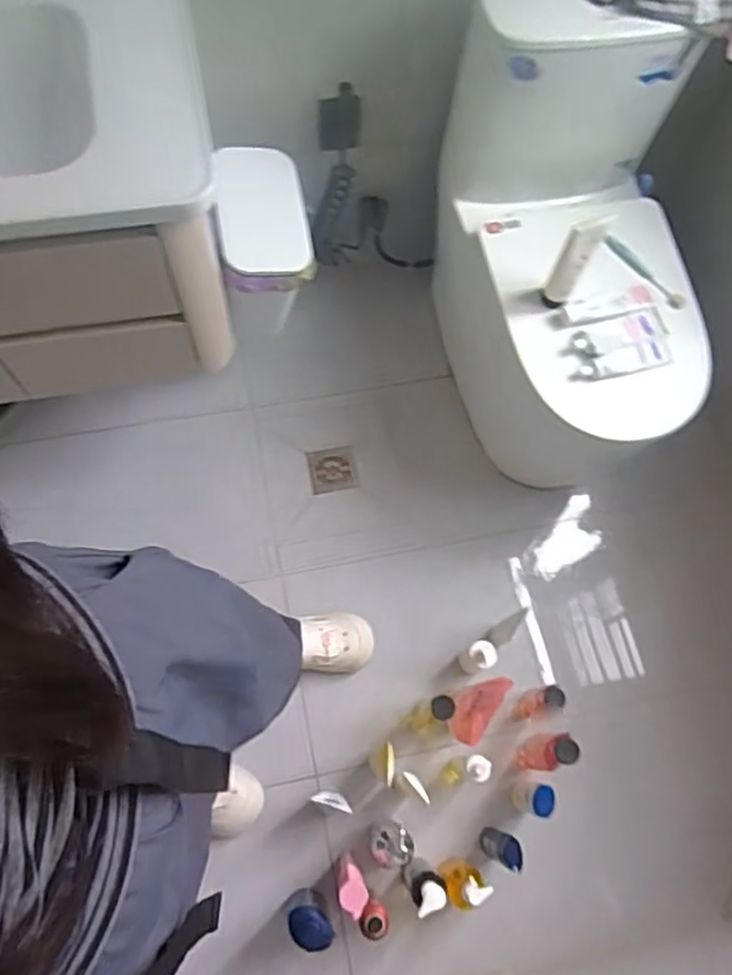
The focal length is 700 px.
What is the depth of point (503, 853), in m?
1.226
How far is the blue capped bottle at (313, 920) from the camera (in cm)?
116.3
